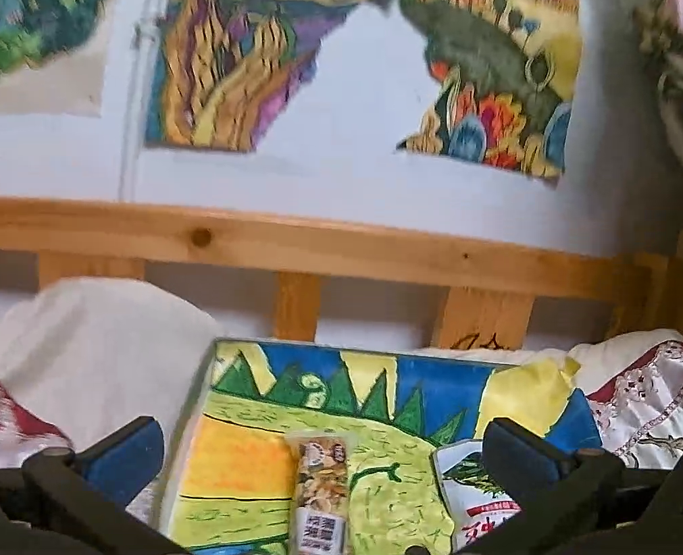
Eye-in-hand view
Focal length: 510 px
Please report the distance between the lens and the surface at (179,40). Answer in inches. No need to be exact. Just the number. 19
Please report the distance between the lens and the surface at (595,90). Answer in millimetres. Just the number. 597
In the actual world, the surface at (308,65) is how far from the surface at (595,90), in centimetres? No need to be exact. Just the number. 40
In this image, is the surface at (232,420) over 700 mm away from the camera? No
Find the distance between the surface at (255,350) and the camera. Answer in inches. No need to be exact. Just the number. 18
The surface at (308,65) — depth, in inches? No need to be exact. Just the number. 21
